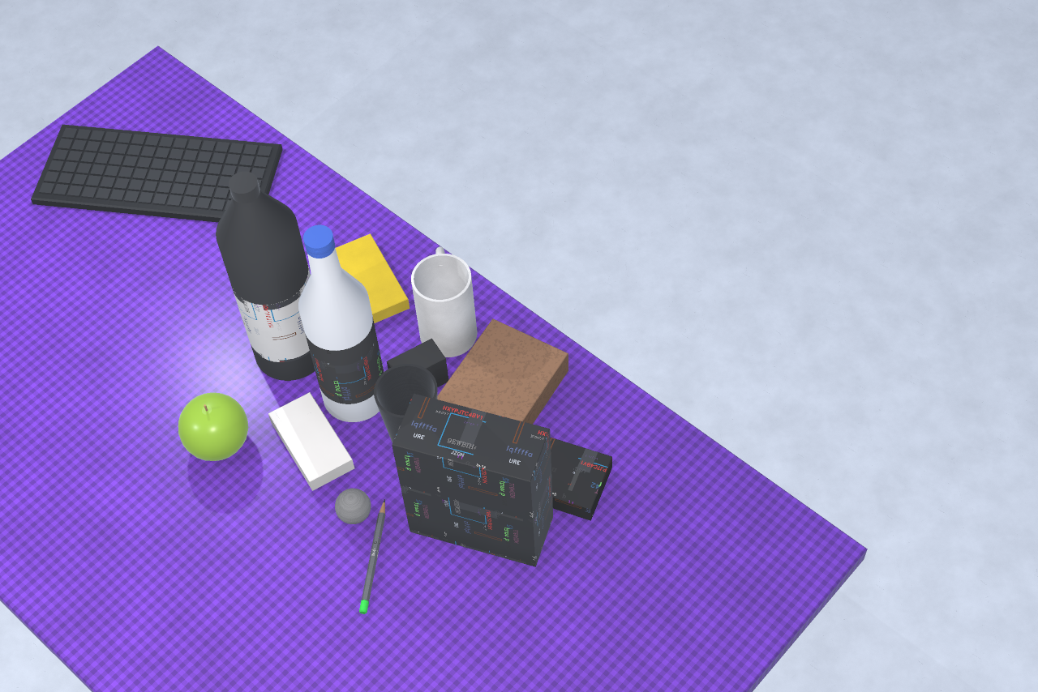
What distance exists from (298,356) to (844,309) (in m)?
1.134

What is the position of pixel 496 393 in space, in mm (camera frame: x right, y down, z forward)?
(-25, 54, 1733)

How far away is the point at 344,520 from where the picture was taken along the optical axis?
1.670 m

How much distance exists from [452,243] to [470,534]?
3.614 feet

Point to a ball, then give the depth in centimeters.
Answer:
[353, 506], 166.1 centimeters

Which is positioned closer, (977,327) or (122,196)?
(122,196)

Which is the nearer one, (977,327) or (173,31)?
(977,327)

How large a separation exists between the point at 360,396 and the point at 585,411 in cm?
26.1

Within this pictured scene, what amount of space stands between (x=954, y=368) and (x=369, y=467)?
116.7cm

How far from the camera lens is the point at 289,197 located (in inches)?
77.04

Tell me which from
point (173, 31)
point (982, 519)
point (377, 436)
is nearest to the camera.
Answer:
point (377, 436)

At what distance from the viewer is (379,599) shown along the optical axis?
1.639m

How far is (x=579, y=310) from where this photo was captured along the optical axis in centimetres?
257.7

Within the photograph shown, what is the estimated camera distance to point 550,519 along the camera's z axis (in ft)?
5.478

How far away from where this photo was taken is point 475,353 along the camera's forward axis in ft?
5.790

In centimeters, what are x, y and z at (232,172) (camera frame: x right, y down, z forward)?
(-37.0, -22.4, 196.2)

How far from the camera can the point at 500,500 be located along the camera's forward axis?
154.7 cm

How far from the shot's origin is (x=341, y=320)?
160.5 centimetres
